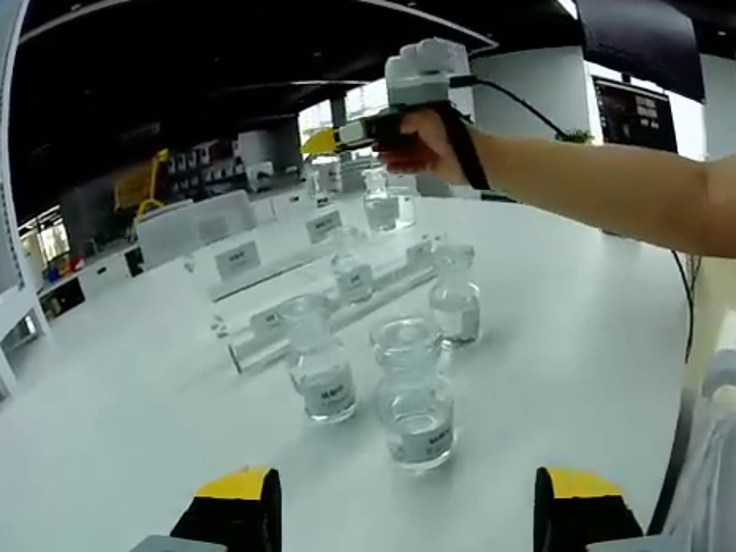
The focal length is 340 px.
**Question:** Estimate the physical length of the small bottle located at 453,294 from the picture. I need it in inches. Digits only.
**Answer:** 3.7

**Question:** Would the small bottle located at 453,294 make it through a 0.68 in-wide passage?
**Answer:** no

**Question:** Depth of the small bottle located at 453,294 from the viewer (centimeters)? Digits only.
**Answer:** 29.1

